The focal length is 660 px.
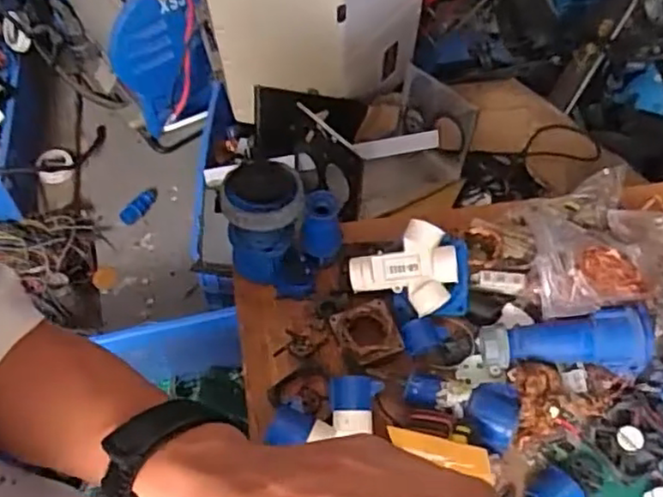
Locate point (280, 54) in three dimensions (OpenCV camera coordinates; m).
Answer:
(-0.110, -0.418, 1.429)

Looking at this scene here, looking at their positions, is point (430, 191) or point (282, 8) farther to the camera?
point (430, 191)

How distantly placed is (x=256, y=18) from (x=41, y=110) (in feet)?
3.306

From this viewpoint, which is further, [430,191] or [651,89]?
[651,89]

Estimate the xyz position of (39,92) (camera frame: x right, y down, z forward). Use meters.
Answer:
(-0.892, -0.474, 1.991)

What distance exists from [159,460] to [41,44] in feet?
5.912

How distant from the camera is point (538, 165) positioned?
1492 mm

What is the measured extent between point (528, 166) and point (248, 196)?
2.724 feet

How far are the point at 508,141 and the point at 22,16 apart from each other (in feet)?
4.181

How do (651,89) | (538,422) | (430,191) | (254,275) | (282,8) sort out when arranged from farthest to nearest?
(651,89)
(430,191)
(282,8)
(254,275)
(538,422)

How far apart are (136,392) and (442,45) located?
166.4 cm

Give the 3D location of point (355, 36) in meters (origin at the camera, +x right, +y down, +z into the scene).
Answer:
(0.049, -0.440, 1.382)

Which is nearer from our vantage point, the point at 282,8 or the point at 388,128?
the point at 282,8

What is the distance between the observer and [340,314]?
3.051ft

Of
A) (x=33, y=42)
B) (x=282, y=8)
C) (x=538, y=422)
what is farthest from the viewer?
(x=33, y=42)

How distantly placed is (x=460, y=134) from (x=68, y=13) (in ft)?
3.447

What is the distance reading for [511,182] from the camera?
1.499 metres

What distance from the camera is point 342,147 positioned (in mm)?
1217

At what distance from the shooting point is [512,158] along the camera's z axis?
1.493 metres

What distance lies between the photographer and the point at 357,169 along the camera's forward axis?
3.899 ft

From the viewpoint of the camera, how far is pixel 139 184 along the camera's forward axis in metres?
1.964

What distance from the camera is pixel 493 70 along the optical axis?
65.87 inches

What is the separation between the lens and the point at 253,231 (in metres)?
0.886
